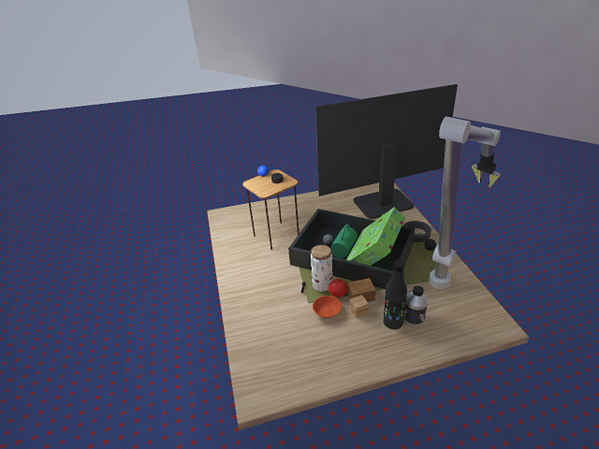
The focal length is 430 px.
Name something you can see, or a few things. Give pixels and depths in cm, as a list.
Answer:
- block [358,306]: 126.7 cm
- bottle [416,308]: 119.2 cm
- mug [343,242]: 148.0 cm

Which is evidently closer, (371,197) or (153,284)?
(371,197)

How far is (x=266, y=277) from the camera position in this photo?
146.3cm

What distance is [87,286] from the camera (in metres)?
2.638

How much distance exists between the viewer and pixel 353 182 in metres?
1.671

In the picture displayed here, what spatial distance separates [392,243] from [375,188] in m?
0.588

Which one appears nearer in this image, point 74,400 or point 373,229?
point 373,229

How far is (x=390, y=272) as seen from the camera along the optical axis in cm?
132.7

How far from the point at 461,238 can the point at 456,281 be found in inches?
59.51

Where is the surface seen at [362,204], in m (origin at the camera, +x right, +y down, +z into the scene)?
(0.267, -0.085, 1.776)

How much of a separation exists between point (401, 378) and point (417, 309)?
196mm

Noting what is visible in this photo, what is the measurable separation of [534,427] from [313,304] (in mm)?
1203

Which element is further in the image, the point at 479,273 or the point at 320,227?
the point at 479,273

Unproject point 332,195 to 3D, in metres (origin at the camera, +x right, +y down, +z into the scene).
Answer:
(0.148, -0.130, 1.868)

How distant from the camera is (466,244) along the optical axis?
2723 mm

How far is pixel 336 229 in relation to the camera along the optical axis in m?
1.650

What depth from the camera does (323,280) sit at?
4.426ft

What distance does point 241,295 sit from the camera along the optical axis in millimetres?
1402
